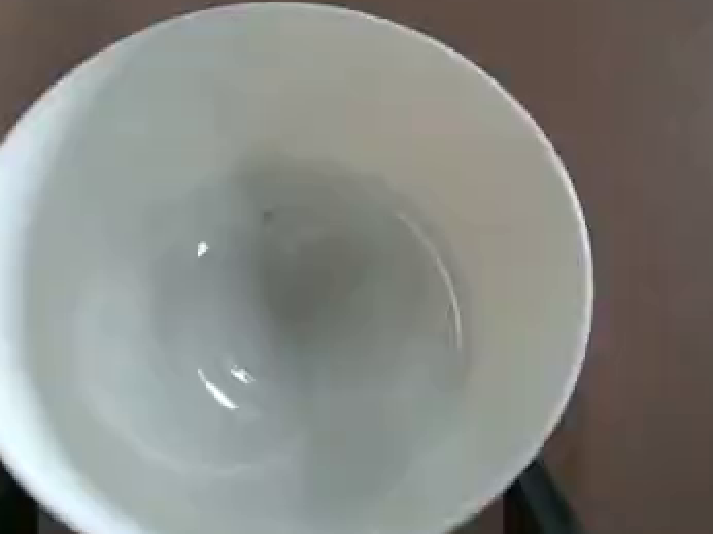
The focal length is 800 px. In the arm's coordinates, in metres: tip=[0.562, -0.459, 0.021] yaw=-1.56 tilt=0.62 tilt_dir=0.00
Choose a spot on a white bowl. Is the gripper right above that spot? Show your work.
White bowl: pixel (275, 271)
Where the gripper would land: (276, 479)
Gap right in the picture ≈ -0.002 m
Gap up in the picture ≈ 0.048 m
Picture right, in the arm's axes = (cos(yaw), sin(yaw)) = (cos(-1.56), sin(-1.56)) = (0.011, -1.000)
Picture up, in the arm's axes = (-sin(yaw), cos(yaw)) = (1.000, 0.011)
Move = gap right · picture right + gap up · picture up = -0.002 · (0.011, -1.000) + 0.048 · (1.000, 0.011) = (0.048, 0.003) m
New position = tip + move = (0.562, -0.459) + (0.048, 0.003) = (0.610, -0.456) m
Length of the move = √(0.048² + 0.003²) = 0.048 m
Lined up (within 0.02 m)? 0.048 ≥ 0.02, so no
